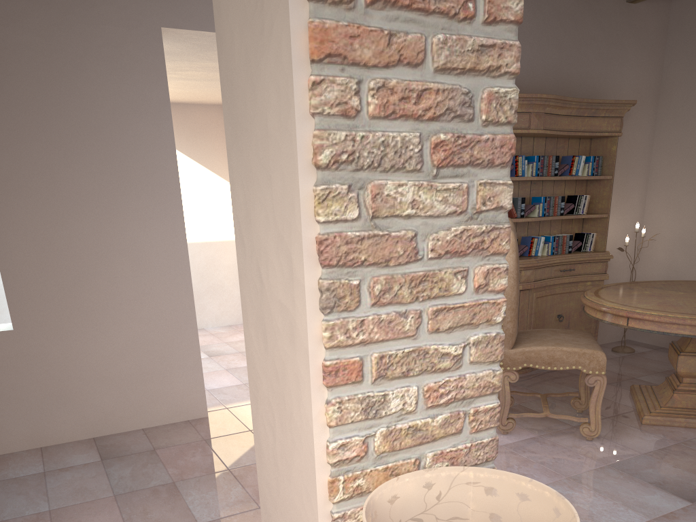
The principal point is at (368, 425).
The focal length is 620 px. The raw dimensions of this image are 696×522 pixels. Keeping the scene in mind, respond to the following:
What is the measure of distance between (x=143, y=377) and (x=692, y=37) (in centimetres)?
494

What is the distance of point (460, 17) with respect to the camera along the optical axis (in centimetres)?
106

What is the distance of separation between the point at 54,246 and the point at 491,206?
3000 millimetres

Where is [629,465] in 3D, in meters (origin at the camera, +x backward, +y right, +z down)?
(-3.26, 1.38, 0.21)

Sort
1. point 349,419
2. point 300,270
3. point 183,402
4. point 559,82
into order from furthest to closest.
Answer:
1. point 559,82
2. point 183,402
3. point 349,419
4. point 300,270

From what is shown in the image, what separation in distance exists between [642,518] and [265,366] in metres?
2.07

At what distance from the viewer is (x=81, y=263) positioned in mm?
3484

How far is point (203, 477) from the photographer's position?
323 cm

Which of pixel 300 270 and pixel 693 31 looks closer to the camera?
pixel 300 270

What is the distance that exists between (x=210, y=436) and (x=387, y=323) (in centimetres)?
280

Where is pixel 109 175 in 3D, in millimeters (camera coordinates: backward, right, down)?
(-3417, -1441, -1386)

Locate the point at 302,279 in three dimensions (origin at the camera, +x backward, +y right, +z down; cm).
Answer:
(-109, -12, -26)

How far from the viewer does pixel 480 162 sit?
1.16 metres

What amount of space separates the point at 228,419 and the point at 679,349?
9.54 feet

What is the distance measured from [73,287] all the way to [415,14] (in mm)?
3036

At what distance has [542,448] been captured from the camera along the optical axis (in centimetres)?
350

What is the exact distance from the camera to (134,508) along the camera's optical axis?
2.92 m

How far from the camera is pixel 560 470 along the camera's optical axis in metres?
3.21

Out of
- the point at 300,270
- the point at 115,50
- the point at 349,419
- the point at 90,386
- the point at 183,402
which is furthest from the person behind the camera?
the point at 183,402

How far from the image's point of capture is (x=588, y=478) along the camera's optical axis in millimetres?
3123

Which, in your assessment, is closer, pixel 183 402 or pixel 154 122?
pixel 154 122

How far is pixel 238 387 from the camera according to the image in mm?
4718

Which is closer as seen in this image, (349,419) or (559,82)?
(349,419)
